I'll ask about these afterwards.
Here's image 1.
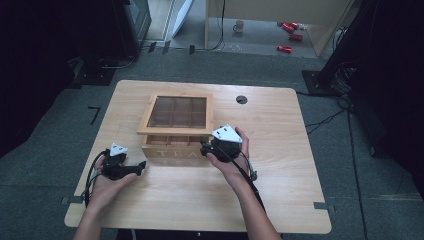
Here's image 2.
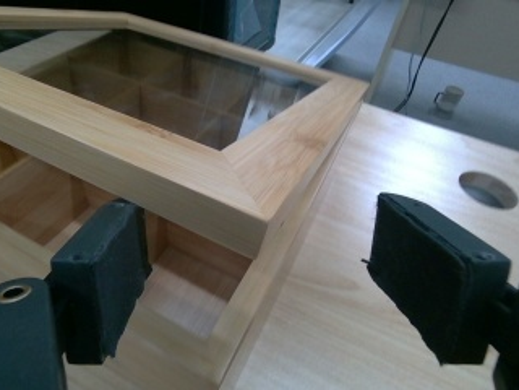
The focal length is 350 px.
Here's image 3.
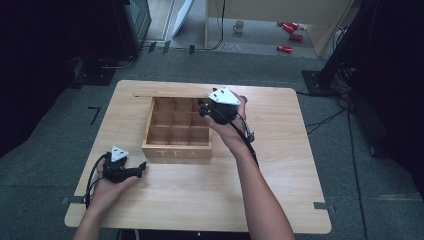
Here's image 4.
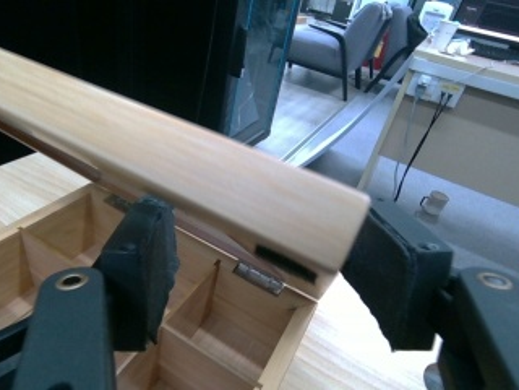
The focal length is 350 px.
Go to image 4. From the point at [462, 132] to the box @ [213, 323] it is 1338 mm.
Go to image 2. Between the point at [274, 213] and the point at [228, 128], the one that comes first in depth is the point at [274, 213].
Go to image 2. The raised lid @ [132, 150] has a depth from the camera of 79 mm.
